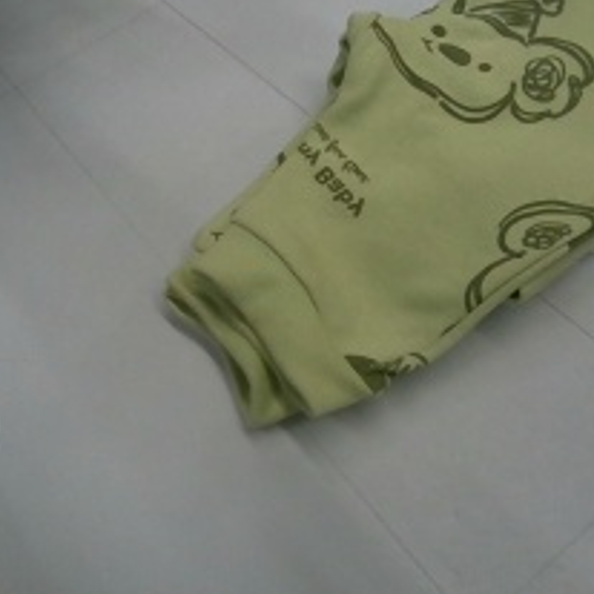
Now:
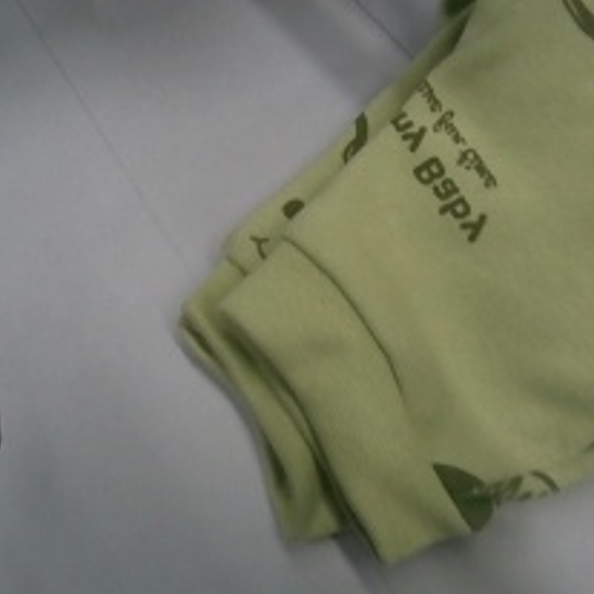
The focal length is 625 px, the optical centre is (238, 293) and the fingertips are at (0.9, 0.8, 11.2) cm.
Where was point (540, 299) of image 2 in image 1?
[404, 246]
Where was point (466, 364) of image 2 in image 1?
[360, 292]
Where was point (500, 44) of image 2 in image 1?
[362, 96]
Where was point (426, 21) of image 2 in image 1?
[320, 94]
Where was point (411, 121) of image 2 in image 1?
[310, 147]
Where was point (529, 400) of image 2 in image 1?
[403, 309]
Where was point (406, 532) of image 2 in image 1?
[327, 393]
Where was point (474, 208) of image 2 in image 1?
[356, 195]
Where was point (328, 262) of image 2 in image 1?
[262, 232]
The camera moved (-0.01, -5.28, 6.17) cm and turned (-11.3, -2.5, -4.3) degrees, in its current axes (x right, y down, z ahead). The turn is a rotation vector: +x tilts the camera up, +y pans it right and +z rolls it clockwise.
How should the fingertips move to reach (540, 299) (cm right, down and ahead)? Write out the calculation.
In image 1: (404, 246)
Lens distortion: small
Without the rotation = (404, 246) rotated by (11.3, 2.5, 4.3) degrees = (448, 132)
Shift in y = 132 − 299 = -167 px
Pixels from centre = 132 − 293 = -161 px
Depth = (focal length × move down − pixels from centre × move ahead) ÷ shift = (625 × (-5.28) − (-161) × 6.17) ÷ (-167) = (-3300 − (-993.37)) ÷ (-167) = -2306.63 ÷ (-167) = 13.8 cm
Right of the camera = (x − centre x) × depth ÷ focal length = (540 − 238) × 13.8 ÷ 625 = 6.7 cm
Down from the camera = (y − centre y) × depth ÷ focal length = (299 − 293) × 13.8 ÷ 625 = 0.1 cm
Offset = (right, down, depth) − fingertips = (6.7, 0.1, 13.8) − (0.9, 0.8, 11.2) = (5.8, -0.7, 2.6) cm
Would closing now pinch that exact spot? no
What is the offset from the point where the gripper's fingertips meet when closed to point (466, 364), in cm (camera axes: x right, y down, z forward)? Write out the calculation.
In image 1: (360, 292)
Lens distortion: small
Without the rotation = (360, 292) rotated by (11.3, 2.5, 4.3) degrees = (396, 177)
Shift in y = 177 − 364 = -187 px
Pixels from centre = 177 − 293 = -116 px
Depth = (focal length × move down − pixels from centre × move ahead) ÷ shift = (625 × (-5.28) − (-116) × 6.17) ÷ (-187) = (-3300 − (-715.72)) ÷ (-187) = -2584.28 ÷ (-187) = 13.8 cm
Right of the camera = (x − centre x) × depth ÷ focal length = (466 − 238) × 13.8 ÷ 625 = 5.0 cm
Down from the camera = (y − centre y) × depth ÷ focal length = (364 − 293) × 13.8 ÷ 625 = 1.6 cm
Offset = (right, down, depth) − fingertips = (5.0, 1.6, 13.8) − (0.9, 0.8, 11.2) = (4.1, 0.8, 2.6) cm
Would closing now pinch that exact spot? no
